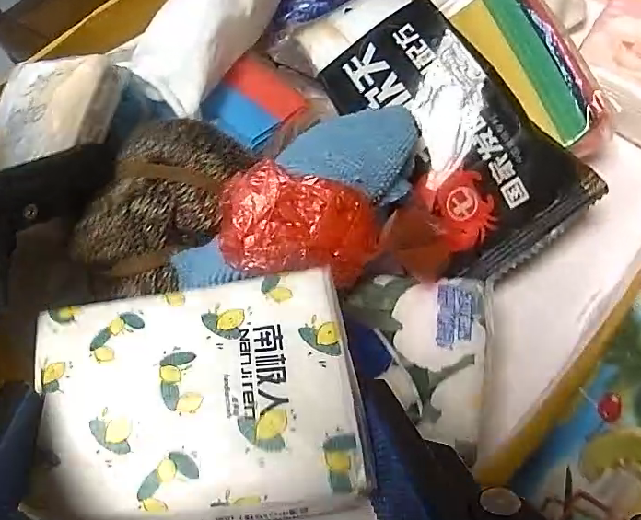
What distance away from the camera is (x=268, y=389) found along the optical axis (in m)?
0.102

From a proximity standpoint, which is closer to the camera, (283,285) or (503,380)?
(283,285)

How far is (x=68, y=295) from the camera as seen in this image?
5.45 inches

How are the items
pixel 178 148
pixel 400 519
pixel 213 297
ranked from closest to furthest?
1. pixel 400 519
2. pixel 213 297
3. pixel 178 148

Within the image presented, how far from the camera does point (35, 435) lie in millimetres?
97

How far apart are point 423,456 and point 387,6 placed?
147 millimetres

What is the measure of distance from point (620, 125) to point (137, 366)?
7.51 inches

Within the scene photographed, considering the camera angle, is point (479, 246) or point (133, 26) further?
point (133, 26)

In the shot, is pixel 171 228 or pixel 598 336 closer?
pixel 171 228

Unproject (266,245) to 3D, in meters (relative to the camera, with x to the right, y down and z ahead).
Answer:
(-0.012, -0.003, 0.124)

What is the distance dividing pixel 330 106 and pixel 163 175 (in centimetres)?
6.6

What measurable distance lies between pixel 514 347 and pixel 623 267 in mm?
49

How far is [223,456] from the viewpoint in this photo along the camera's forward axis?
0.098 m

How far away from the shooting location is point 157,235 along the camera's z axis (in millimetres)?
128

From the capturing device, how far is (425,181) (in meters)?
0.157

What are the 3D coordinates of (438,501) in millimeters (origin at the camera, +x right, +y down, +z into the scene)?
(19, 36, 80)

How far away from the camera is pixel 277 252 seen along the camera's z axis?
124 mm

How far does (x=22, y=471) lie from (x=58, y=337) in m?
0.029

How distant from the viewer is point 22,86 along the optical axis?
0.151 metres

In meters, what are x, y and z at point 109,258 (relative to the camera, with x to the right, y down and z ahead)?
(-0.050, 0.000, 0.129)

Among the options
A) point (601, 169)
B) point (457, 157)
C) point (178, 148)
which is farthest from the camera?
point (601, 169)

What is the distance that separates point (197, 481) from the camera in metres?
0.097

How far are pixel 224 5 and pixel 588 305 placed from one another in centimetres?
15.0
